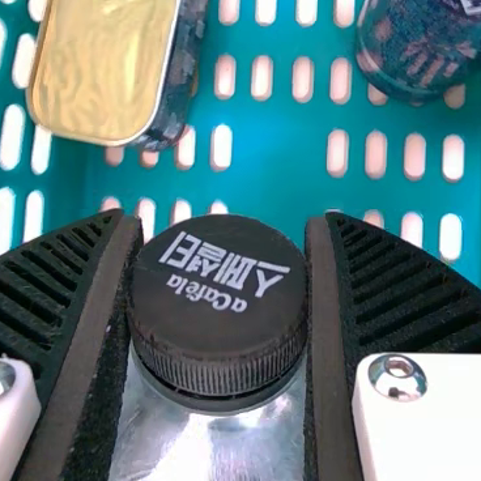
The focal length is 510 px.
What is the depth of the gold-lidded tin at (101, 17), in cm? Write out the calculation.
Real size ≈ 6.7 cm
Opposite edges: (46, 7), (202, 38)
Apparent size = sqrt((202 - 46)^2 + (38 - 7)^2) = 159 px
Distance from the camera = focal length * real size / apparent size = 510 * 6.7 / 159 = 21.5 cm
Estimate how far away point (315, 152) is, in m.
0.244
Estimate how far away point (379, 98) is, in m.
0.243
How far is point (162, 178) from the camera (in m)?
0.248
